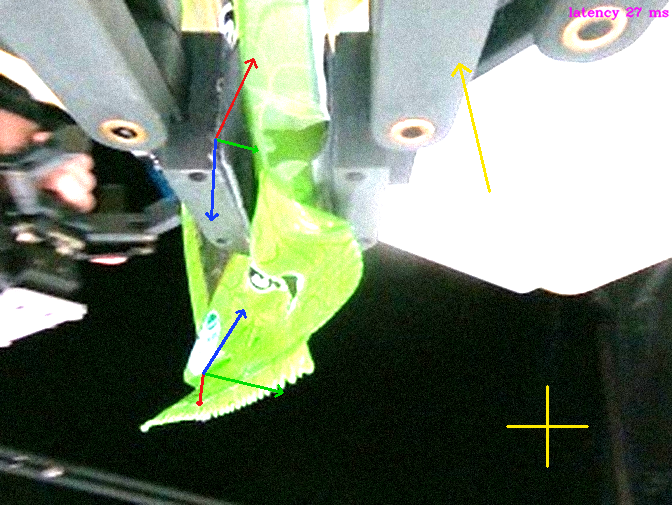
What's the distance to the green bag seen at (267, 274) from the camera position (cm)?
9.4
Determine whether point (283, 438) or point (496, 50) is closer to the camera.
point (496, 50)
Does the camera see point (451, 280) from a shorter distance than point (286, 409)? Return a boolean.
false
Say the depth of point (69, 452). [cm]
109.4
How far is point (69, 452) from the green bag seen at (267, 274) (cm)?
121.6
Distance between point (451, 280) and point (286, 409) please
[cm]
58.8
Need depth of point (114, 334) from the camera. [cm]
119.7
